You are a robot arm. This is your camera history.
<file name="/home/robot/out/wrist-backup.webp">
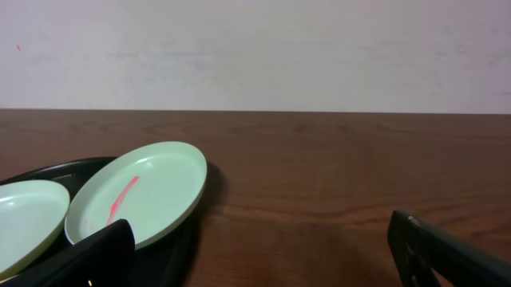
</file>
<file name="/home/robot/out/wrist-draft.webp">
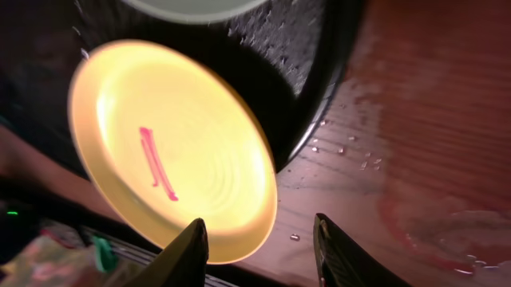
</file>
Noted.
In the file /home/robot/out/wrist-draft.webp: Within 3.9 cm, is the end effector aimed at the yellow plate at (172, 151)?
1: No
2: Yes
1: No
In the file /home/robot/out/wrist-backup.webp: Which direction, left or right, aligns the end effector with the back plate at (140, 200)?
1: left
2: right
1: left
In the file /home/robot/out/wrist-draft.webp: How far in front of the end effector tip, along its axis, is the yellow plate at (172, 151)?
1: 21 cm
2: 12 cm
2: 12 cm
